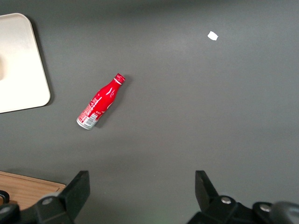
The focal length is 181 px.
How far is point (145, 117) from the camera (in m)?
0.568
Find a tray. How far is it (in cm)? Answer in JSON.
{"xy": [20, 65], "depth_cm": 53.8}
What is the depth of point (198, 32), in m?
0.533
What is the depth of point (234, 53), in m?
0.542
